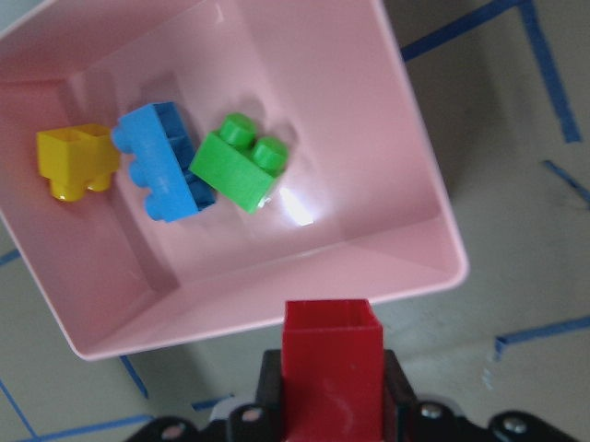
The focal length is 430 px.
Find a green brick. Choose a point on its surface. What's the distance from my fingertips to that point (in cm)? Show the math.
Where the fingertips would meet: at (328, 375), depth ≈ 16.0 cm
Green brick: at (241, 166), depth ≈ 33.6 cm
Ahead = object depth - fingertip depth = 33.6 - 16.0 = 17.6 cm
Right of the fingertips ≈ -5.6 cm
Down from the fingertips ≈ -10.1 cm
Total distance = √(ahead² + right² + down²) = √(17.6² + (-5.6)² + (-10.1)²) = 21.1 cm
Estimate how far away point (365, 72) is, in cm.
31.9
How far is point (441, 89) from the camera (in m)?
0.310
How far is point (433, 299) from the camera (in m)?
0.363
